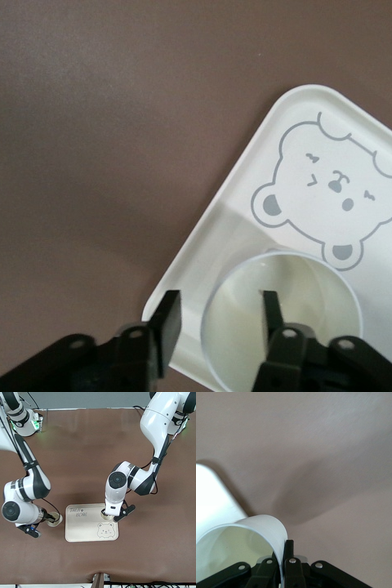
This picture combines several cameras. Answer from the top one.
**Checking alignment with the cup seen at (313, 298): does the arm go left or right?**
right

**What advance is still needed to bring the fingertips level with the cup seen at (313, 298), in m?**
around 0.045 metres

